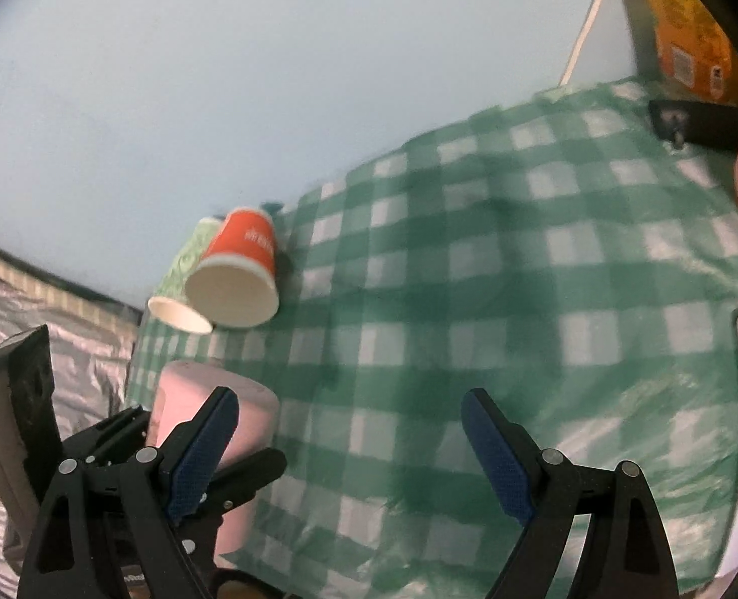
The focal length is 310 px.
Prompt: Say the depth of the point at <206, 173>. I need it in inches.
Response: Approximately 12.2 inches

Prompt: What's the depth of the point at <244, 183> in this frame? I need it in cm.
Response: Approximately 33.2 centimeters

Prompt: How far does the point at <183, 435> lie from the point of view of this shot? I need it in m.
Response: Approximately 0.074 meters

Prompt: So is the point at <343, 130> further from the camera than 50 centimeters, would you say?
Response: Nope

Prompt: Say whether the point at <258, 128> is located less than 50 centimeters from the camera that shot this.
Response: Yep

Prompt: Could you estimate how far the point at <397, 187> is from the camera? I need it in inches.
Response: Approximately 10.4 inches

